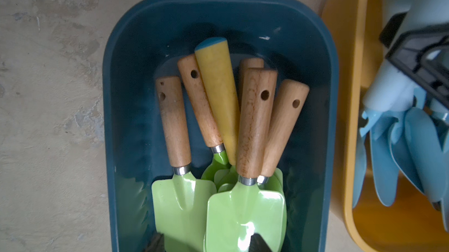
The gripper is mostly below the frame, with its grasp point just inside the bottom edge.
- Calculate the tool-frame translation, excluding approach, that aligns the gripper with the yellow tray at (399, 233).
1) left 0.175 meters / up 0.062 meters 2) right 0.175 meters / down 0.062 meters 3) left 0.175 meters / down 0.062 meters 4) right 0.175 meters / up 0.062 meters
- 2)
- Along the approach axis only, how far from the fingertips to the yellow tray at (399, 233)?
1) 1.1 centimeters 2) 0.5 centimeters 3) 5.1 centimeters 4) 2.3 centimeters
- 3)
